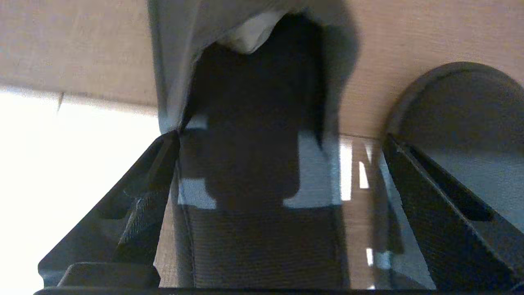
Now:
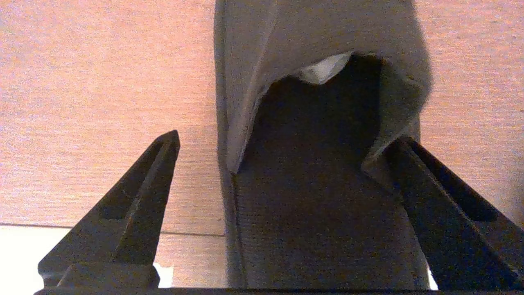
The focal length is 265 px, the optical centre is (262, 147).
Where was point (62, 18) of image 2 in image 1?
out of view
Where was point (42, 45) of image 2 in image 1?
out of view
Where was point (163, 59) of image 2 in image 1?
out of view
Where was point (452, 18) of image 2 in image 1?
out of view
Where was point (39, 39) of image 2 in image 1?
out of view
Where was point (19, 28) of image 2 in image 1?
out of view
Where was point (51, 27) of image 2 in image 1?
out of view
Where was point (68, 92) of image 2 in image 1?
out of view
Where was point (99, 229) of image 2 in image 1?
on the gripper
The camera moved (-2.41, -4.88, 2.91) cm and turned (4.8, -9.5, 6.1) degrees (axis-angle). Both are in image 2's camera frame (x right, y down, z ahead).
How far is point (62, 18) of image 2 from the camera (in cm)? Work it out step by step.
In image 1: out of view, so can't triangulate
Estimated depth ≈ 18.3 cm
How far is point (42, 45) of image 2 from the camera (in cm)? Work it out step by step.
In image 1: out of view, so can't triangulate
Estimated depth ≈ 17.8 cm
